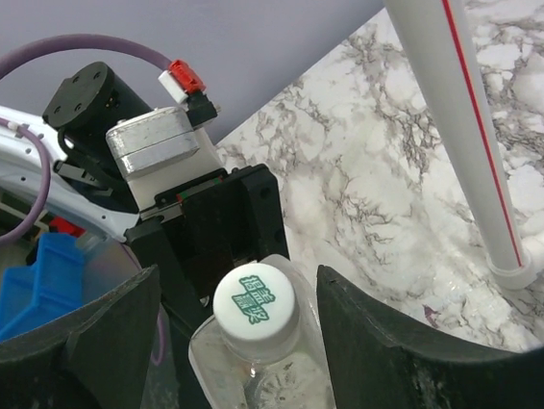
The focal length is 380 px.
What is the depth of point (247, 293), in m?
0.131
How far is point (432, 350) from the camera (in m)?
0.066
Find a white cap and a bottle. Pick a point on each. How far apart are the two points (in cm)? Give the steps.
White cap: pixel (254, 301), depth ≈ 12.9 cm
Bottle: pixel (256, 354), depth ≈ 13.4 cm
Offset in the image plane ≈ 2.0 cm
Depth offset = 13.4 - 12.9 = 0.5 cm
Straight-line distance = sqrt(offset in the image plane^2 + depth offset^2) = sqrt(2.0^2 + 0.5^2) = 2.1 cm
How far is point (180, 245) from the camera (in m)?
0.251
